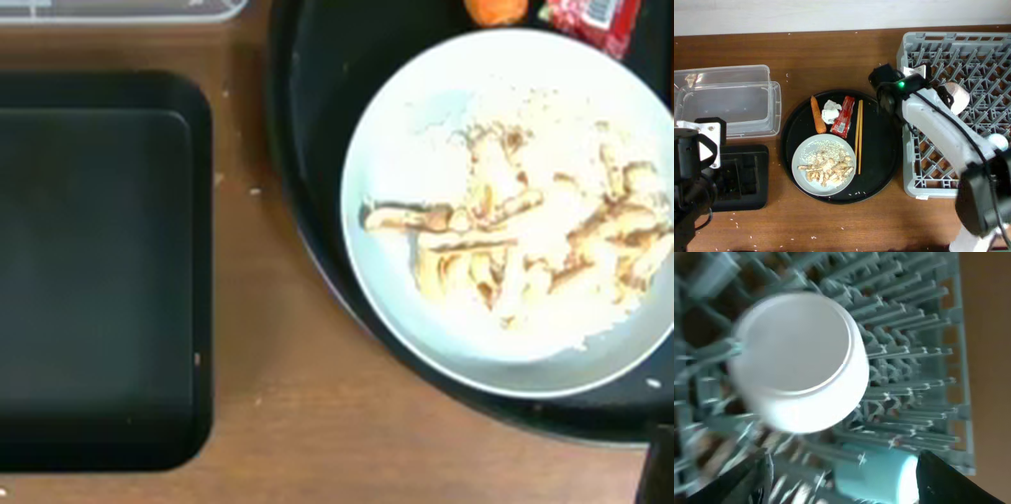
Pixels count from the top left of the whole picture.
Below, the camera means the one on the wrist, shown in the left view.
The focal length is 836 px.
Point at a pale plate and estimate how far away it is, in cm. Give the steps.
Pixel: (447, 93)
Opposite edges: (389, 80), (657, 347)
Span in the image = √((657 - 389)² + (347 - 80)²) = 378 px
Real span ≈ 18.8 cm
Depth = focal length · real span / span in the image = 836 · 18.8 / 378 = 41.6 cm
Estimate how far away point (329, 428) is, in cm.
41.1
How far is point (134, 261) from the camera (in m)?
0.422
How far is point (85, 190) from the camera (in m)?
0.427
